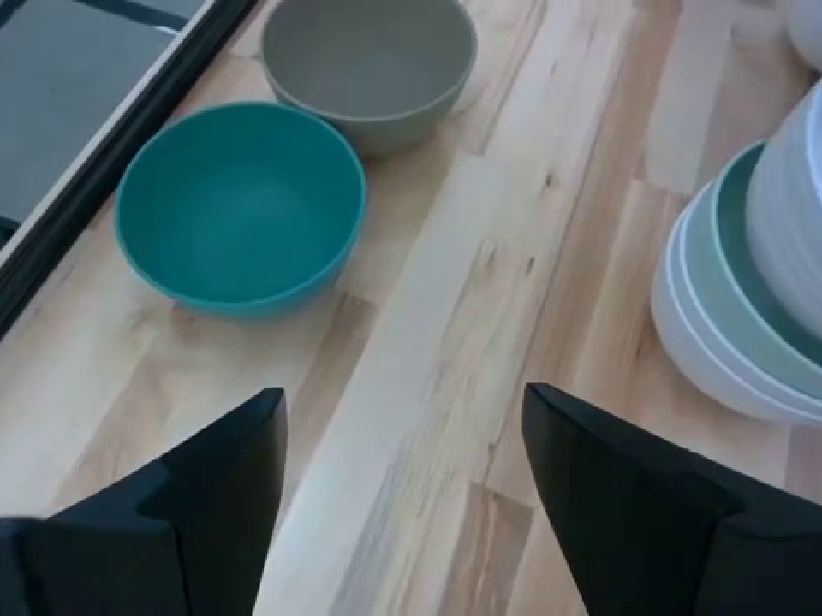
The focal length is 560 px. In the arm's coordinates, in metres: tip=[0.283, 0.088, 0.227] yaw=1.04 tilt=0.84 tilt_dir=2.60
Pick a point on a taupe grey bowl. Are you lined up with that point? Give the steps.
Taupe grey bowl: at (367, 59)
Going straight down, the gripper lands at: (370, 541)
Gap right in the picture ~ 0.005 m
Gap up in the picture ~ 0.346 m
Picture right, in the arm's axes = (cos(yaw), sin(yaw)) = (cos(1.04), sin(1.04)) = (0.506, 0.862)
Picture up, in the arm's axes = (-sin(yaw), cos(yaw)) = (-0.862, 0.506)
Move = gap right * picture right + gap up * picture up = 0.005 * (0.506, 0.862) + 0.346 * (-0.862, 0.506) = (-0.296, 0.179) m
New position = tip + move = (0.283, 0.088) + (-0.296, 0.179) = (-0.013, 0.267) m
Length of the move = sqrt((-0.296)**2 + 0.179**2) = 0.346 m
Lined up (within 0.02 m)? 0.346 >= 0.02, so no
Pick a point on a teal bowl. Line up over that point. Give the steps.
Teal bowl: at (240, 189)
Going straight down, the gripper lands at: (370, 541)
Gap right in the picture ~ -0.087 m
Gap up in the picture ~ 0.229 m
Picture right, in the arm's axes = (cos(yaw), sin(yaw)) = (cos(1.04), sin(1.04)) = (0.506, 0.862)
Picture up, in the arm's axes = (-sin(yaw), cos(yaw)) = (-0.862, 0.506)
Move = gap right * picture right + gap up * picture up = -0.087 * (0.506, 0.862) + 0.229 * (-0.862, 0.506) = (-0.241, 0.041) m
New position = tip + move = (0.283, 0.088) + (-0.241, 0.041) = (0.042, 0.129) m
Length of the move = sqrt((-0.241)**2 + 0.041**2) = 0.244 m
Already lined up (within 0.02 m)? 0.244 >= 0.02, so no
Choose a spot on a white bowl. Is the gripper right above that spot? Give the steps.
White bowl: at (819, 214)
Going straight down, the gripper lands at: (370, 541)
Gap right in the picture ~ 0.174 m
Gap up in the picture ~ 0.100 m
Picture right, in the arm's axes = (cos(yaw), sin(yaw)) = (cos(1.04), sin(1.04)) = (0.506, 0.862)
Picture up, in the arm's axes = (-sin(yaw), cos(yaw)) = (-0.862, 0.506)
Move = gap right * picture right + gap up * picture up = 0.174 * (0.506, 0.862) + 0.100 * (-0.862, 0.506) = (0.002, 0.201) m
New position = tip + move = (0.283, 0.088) + (0.002, 0.201) = (0.285, 0.289) m
Length of the move = sqrt(0.002**2 + 0.201**2) = 0.201 m
Lined up (within 0.02 m)? 0.201 >= 0.02, so no
